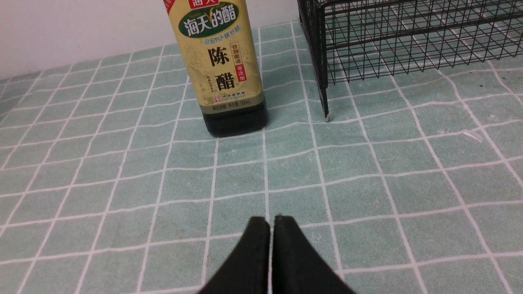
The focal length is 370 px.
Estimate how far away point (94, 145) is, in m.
0.446
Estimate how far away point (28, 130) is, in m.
0.493
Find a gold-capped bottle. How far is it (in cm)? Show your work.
Location: (222, 69)
Edges: (187, 70), (256, 56)
Size in the image = √((256 − 187)² + (70 − 56)²) = 70 px
Actual size ≈ 6.7 cm
Distance from the camera = focal length × actual size / size in the image = 370 × 6.7 / 70 = 35.4 cm
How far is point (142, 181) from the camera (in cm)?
38.7
